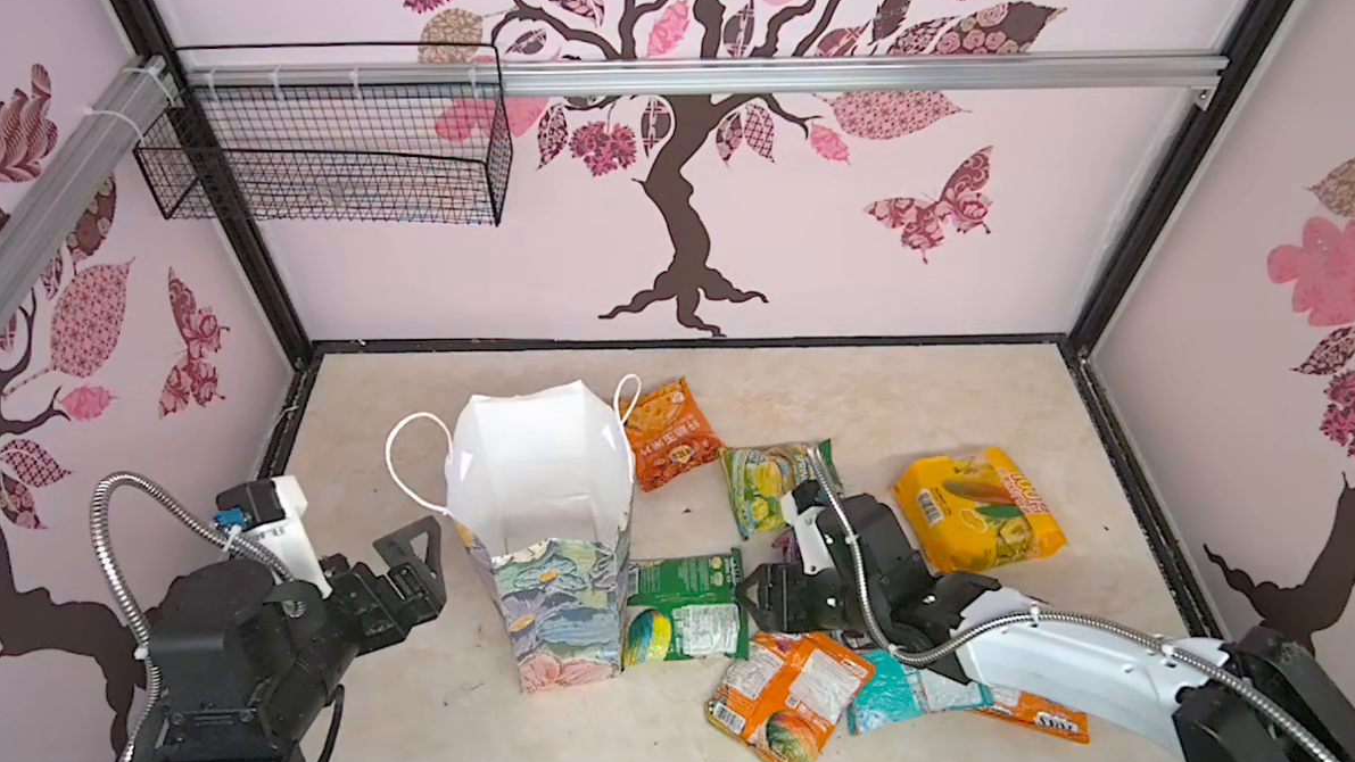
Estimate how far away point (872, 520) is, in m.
0.686
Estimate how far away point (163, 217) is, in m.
0.876
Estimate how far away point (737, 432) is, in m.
1.129
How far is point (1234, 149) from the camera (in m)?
0.980
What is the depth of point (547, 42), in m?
0.931
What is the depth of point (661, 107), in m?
1.003
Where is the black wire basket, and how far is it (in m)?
(388, 152), 0.814 m
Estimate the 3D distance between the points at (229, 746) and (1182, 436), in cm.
119.1
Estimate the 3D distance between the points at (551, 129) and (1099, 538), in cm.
85.1
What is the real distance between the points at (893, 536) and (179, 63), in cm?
90.2
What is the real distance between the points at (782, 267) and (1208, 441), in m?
0.634
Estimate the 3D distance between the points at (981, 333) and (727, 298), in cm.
39.2
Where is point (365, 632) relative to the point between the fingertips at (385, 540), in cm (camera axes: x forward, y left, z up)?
-8.7, -1.5, -5.2
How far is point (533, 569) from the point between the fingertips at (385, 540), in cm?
13.1
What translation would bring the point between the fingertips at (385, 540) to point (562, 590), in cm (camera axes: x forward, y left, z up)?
10.8, -13.1, -6.3
